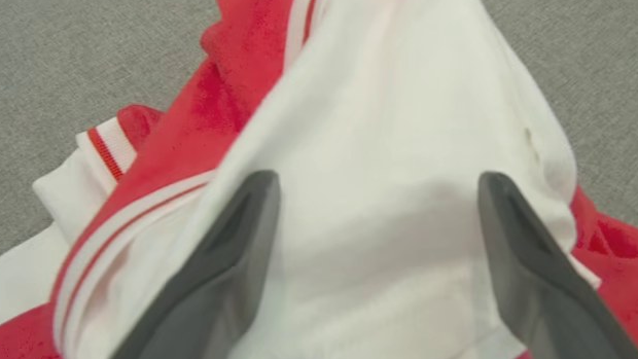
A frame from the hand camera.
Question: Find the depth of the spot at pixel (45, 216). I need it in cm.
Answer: 18.4 cm

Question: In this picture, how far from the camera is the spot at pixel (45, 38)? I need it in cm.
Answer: 23.4 cm

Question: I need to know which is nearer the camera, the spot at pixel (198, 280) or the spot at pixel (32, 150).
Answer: The spot at pixel (198, 280)

